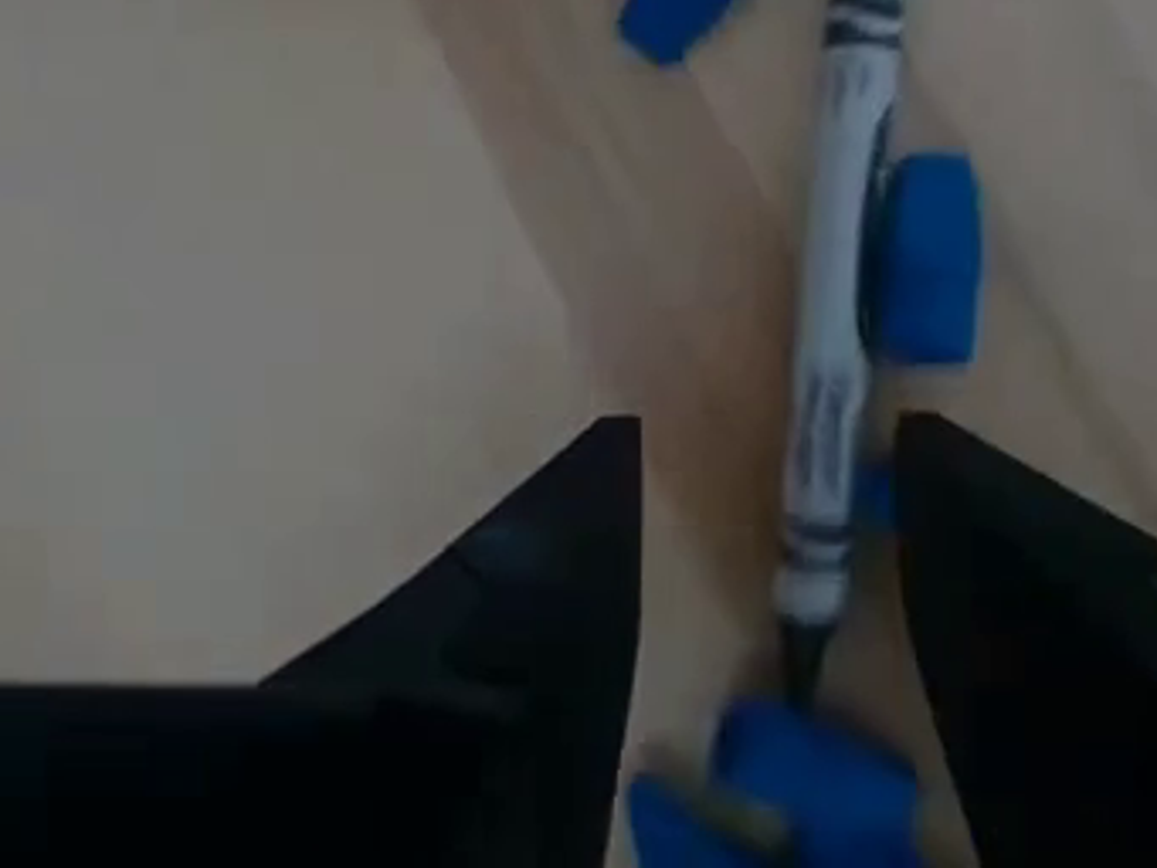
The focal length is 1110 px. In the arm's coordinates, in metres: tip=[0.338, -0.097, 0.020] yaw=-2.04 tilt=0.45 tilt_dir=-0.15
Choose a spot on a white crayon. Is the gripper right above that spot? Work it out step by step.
White crayon: at (826, 320)
Where the gripper would land: (770, 441)
Offset right in the image ≈ 0.007 m
Offset up in the image ≈ 0.015 m
Image right, in the arm's axes = (cos(yaw), sin(yaw)) = (cos(-2.04), sin(-2.04)) = (-0.452, -0.892)
Image up, in the arm's axes = (-sin(yaw), cos(yaw)) = (0.892, -0.452)
Move = offset right · image right + offset up · image up = 0.007 · (-0.452, -0.892) + 0.015 · (0.892, -0.452) = (0.010, -0.013) m
Goal = tip + move = (0.338, -0.097) + (0.010, -0.013) = (0.348, -0.110) m
Distance to move = √(0.010² + (-0.013)²) = 0.016 m
Lined up (within 0.02 m)? 0.016 < 0.02, so yes
